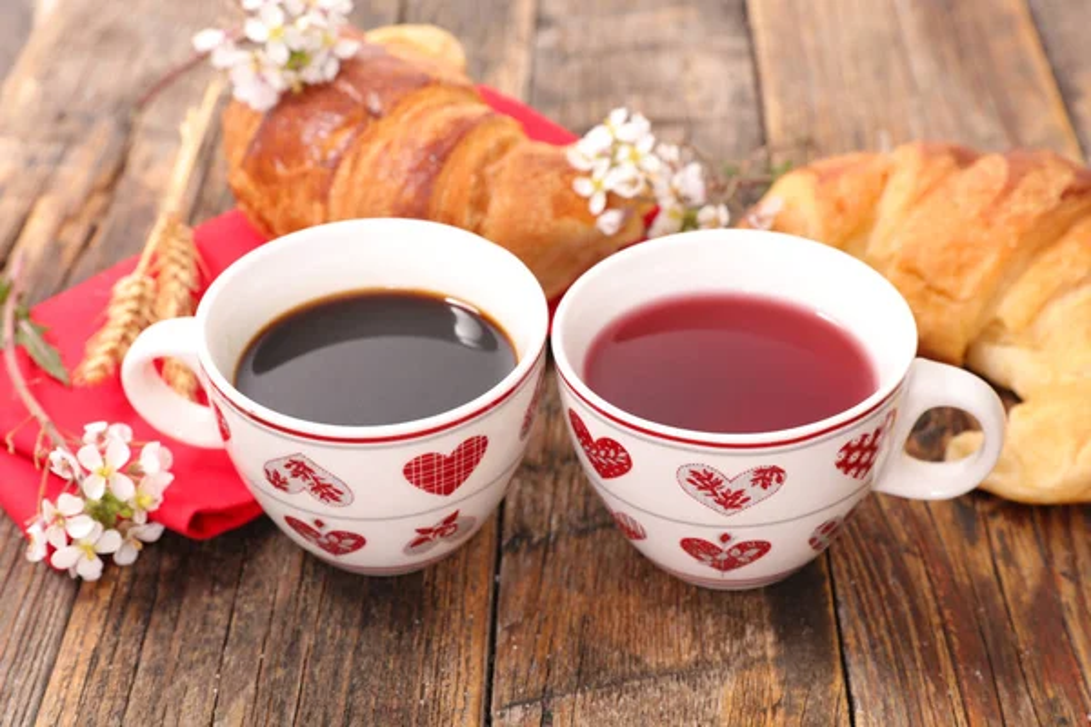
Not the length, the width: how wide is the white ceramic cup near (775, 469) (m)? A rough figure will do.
Just about 0.11 m.
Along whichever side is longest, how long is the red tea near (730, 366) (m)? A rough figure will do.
Around 0.07 m, longest side.
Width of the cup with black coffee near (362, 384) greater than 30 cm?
no
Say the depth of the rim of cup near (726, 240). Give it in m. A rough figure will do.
Its depth is about 0.54 m.
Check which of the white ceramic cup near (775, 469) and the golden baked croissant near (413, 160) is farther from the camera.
I'd go with the golden baked croissant.
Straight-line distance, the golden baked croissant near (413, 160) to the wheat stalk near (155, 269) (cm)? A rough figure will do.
Best guess: 9 cm.
